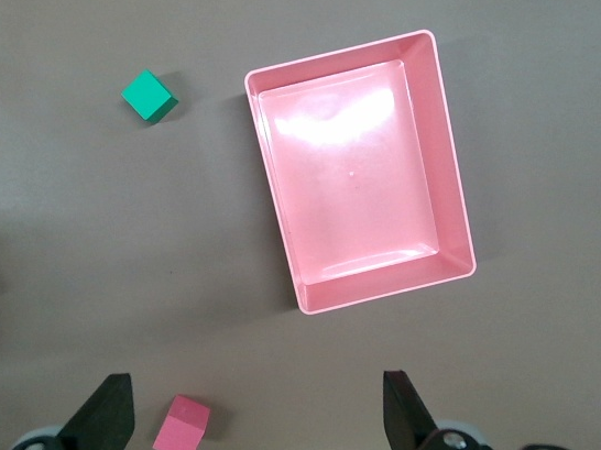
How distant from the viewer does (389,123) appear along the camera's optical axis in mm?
631

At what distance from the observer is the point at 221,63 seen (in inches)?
23.85

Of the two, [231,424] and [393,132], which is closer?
[393,132]

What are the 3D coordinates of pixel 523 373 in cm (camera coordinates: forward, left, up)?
(70.5, -36.4, -24.3)

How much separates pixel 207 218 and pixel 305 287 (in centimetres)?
18.1

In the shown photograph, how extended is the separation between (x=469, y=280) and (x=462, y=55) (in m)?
0.338

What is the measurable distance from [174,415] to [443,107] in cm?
57.9

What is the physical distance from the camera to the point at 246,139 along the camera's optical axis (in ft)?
2.048

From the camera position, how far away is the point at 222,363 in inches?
26.58

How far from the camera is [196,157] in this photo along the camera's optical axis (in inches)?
24.60

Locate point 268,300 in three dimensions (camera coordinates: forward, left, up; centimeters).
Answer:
(66.3, 5.1, -11.8)

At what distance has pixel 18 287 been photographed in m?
0.637

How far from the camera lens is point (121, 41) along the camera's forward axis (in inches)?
23.36

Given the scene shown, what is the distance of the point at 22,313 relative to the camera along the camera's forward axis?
0.644 metres

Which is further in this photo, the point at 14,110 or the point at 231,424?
the point at 231,424

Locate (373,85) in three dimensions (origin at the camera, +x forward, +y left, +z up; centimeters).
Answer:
(62.1, -10.6, 20.3)

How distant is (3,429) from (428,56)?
2.803 feet

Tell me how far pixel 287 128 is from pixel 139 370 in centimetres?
44.5

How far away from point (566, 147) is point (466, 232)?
9.30 inches

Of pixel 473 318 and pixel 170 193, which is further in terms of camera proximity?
pixel 473 318

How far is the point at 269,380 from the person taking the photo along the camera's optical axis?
26.91 inches
